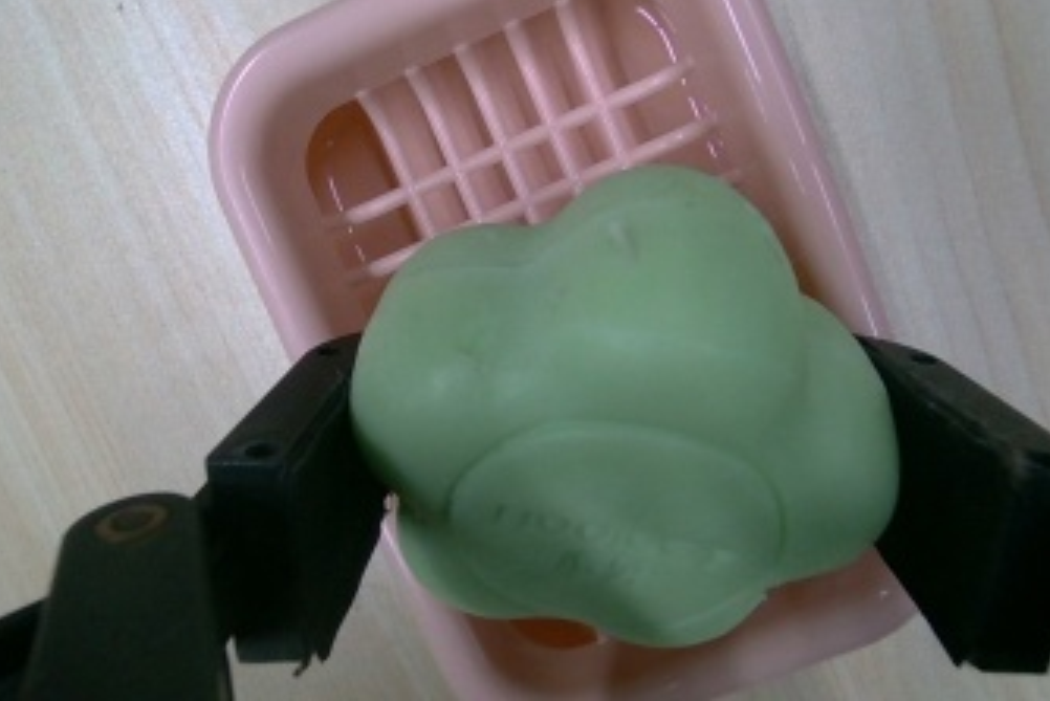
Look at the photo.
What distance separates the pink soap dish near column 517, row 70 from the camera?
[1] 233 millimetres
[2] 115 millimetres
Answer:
2
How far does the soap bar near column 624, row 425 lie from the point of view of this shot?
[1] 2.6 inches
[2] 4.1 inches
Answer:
1
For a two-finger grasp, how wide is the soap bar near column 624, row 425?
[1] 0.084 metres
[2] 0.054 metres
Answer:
2
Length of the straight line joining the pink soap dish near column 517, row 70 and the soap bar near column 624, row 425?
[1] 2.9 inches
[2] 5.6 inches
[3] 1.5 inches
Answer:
1
